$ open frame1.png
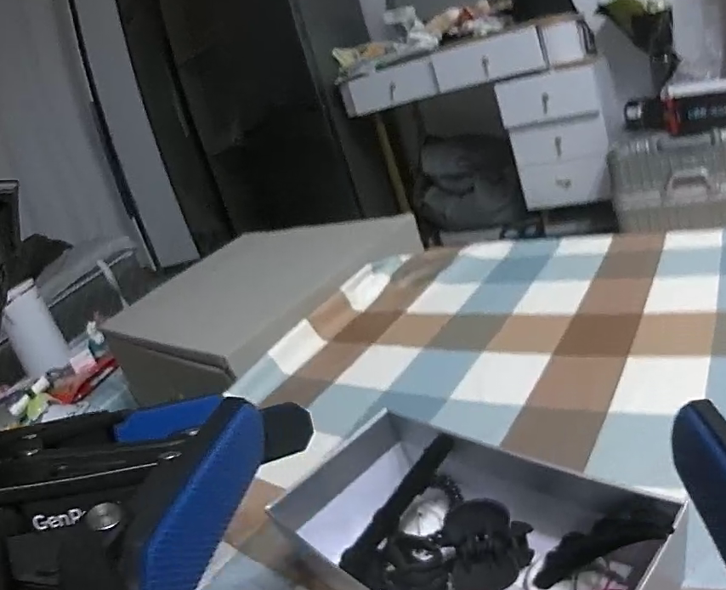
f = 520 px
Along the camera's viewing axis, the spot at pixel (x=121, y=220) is 326.8 cm out.
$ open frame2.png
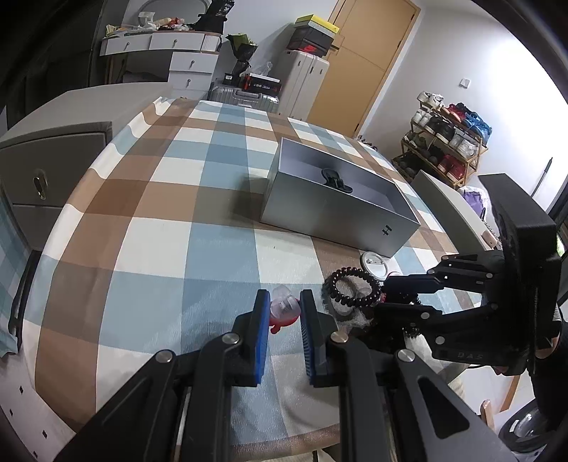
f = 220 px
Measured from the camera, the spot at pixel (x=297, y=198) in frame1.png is 230.8 cm away.
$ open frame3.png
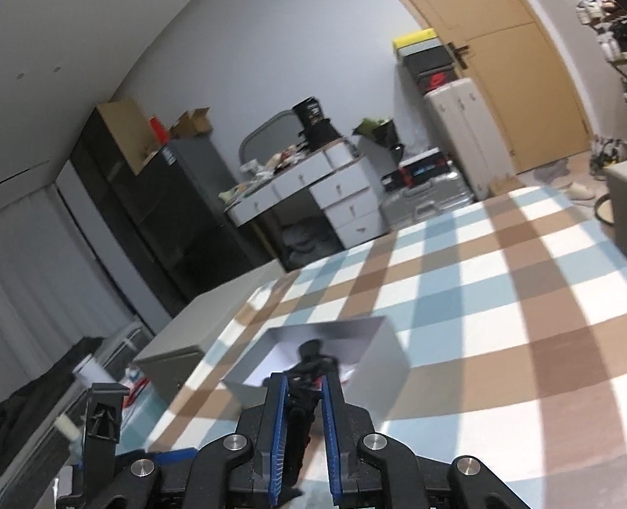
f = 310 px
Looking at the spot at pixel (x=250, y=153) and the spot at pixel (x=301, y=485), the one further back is the spot at pixel (x=250, y=153).
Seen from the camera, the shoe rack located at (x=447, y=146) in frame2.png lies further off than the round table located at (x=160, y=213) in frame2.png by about 95.2 cm.
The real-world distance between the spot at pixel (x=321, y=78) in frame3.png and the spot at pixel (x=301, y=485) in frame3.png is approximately 228.4 cm.
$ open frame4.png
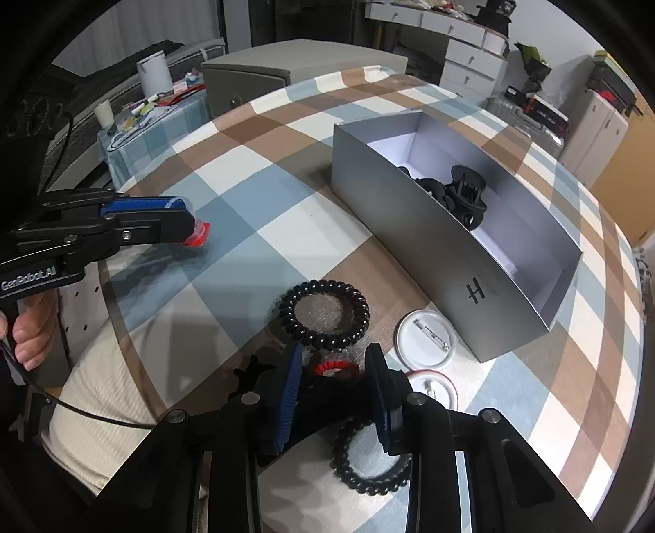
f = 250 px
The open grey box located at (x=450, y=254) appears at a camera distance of 12.6 cm.
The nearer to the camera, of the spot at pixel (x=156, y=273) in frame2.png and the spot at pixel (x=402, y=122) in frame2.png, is the spot at pixel (x=156, y=273) in frame2.png.
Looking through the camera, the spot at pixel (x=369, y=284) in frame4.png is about 16.6 cm away.
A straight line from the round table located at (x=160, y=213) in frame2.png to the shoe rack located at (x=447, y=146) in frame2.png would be 175.5 cm long.
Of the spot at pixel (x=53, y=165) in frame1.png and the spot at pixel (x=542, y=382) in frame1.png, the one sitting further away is the spot at pixel (x=53, y=165) in frame1.png.
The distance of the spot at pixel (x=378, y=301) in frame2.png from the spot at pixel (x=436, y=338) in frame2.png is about 7.6 cm.
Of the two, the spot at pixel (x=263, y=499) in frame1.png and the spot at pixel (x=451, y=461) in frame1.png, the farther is the spot at pixel (x=263, y=499) in frame1.png.
